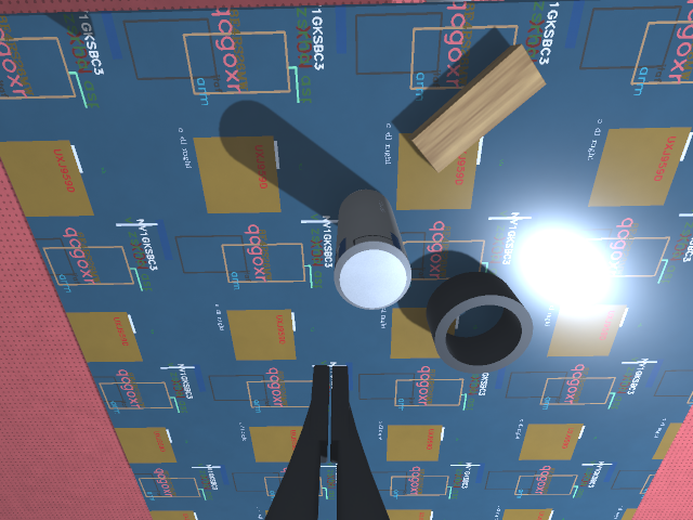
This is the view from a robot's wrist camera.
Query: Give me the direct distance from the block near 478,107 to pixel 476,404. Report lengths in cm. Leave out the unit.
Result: 36.5
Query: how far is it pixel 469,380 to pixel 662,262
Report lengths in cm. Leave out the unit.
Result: 24.3
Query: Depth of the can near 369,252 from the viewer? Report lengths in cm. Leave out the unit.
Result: 24.3
